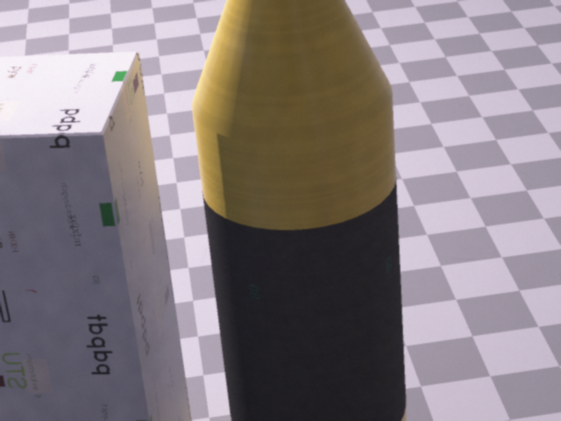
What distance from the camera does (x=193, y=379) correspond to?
677 mm

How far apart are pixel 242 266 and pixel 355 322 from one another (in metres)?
0.049

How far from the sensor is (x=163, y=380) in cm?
53.9

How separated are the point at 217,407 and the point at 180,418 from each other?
8.7cm

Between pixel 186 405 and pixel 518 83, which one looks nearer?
pixel 186 405

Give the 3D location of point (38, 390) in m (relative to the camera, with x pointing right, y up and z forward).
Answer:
(-0.090, -0.067, 0.509)

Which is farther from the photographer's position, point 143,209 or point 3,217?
point 143,209

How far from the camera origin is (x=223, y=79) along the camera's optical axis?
49.1 cm

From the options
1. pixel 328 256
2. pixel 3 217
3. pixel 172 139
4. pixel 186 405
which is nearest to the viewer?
pixel 3 217

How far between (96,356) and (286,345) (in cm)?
7.5

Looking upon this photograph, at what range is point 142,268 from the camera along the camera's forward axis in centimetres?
50.6

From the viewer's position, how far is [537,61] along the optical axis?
3.186ft

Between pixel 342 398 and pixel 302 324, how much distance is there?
4.0 centimetres

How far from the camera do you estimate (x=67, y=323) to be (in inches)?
19.38

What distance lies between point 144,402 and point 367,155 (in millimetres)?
123

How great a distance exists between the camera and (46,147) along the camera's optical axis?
1.498 ft

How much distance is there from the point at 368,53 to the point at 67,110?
0.112m

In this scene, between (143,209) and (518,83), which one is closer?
(143,209)

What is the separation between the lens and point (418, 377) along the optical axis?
2.178 ft

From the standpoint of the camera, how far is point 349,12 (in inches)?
19.50

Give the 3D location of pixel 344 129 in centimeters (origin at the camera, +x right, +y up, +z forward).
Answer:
(2.3, 2.9, 48.6)

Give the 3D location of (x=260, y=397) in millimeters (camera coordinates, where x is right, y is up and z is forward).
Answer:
(-8, -75, 547)

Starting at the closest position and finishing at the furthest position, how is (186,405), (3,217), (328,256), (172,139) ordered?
(3,217) → (328,256) → (186,405) → (172,139)
